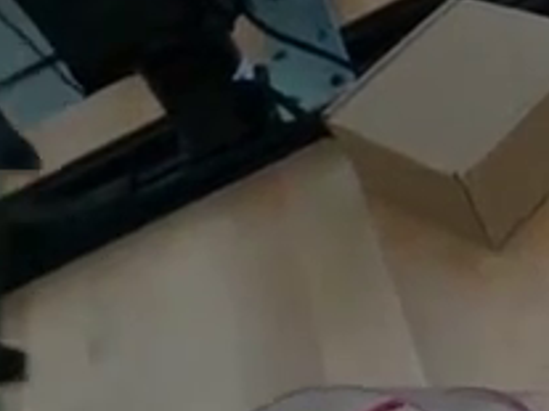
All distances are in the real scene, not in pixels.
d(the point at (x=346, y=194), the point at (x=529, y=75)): 0.131 m
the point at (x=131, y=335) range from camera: 0.491 m
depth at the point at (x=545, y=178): 0.402 m
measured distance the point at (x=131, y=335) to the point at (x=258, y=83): 0.168 m
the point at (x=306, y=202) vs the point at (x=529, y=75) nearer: the point at (x=529, y=75)
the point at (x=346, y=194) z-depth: 0.488 m
